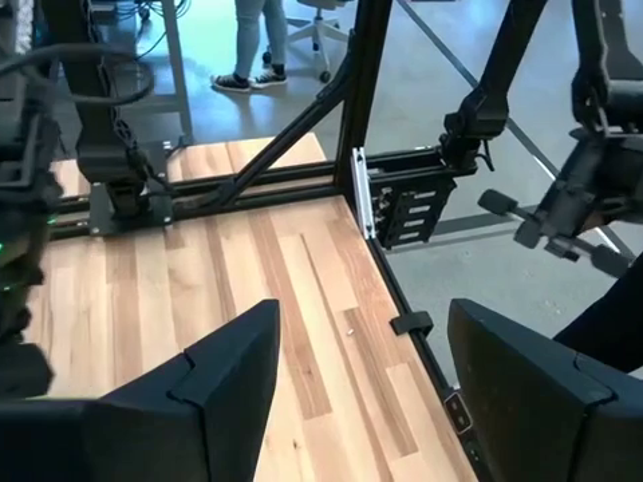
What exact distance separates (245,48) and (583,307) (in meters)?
2.135

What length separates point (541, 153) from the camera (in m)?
2.480

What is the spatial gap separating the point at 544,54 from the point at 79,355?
380.0 centimetres

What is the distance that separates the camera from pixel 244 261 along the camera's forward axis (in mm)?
691

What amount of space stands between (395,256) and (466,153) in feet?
3.453

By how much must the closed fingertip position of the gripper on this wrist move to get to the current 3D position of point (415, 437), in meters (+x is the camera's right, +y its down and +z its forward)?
(0.107, 0.226, 0.428)

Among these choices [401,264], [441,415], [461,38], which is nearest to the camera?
[441,415]

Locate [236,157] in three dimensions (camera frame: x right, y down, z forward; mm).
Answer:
(-162, -160, 833)

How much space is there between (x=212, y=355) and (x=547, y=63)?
3.847 metres

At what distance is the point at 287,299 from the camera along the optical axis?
653mm

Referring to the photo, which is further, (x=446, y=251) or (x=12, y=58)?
(x=446, y=251)

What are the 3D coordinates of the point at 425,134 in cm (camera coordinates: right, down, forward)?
(61.3, -62.8, 255.4)

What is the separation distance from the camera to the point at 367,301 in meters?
0.662

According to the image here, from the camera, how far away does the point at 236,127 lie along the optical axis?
91.79 inches

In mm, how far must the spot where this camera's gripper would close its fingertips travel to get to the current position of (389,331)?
541

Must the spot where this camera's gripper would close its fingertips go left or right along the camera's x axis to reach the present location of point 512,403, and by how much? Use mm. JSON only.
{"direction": "right", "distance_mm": 22}

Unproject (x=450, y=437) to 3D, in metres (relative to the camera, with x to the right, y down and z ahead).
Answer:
(0.163, 0.248, 0.541)

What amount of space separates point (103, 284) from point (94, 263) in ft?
0.150

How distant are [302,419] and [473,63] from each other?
3.263 m

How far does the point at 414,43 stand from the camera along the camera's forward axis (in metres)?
3.310

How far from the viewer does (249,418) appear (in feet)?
0.262

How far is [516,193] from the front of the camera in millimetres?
2233

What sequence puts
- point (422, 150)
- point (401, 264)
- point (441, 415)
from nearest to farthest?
point (441, 415)
point (422, 150)
point (401, 264)

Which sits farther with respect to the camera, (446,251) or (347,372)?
(446,251)

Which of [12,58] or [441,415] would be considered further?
[441,415]

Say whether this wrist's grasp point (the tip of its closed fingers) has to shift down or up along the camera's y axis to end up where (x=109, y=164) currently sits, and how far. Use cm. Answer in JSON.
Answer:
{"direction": "up", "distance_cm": 12.4}

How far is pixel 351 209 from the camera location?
787 mm
